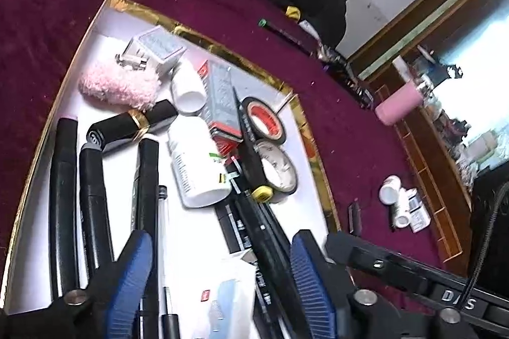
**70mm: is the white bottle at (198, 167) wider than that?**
no

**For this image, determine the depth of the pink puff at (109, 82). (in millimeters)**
It's 190mm away.

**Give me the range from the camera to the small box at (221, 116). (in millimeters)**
Around 244mm.

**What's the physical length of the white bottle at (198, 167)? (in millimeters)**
Looks like 64mm.

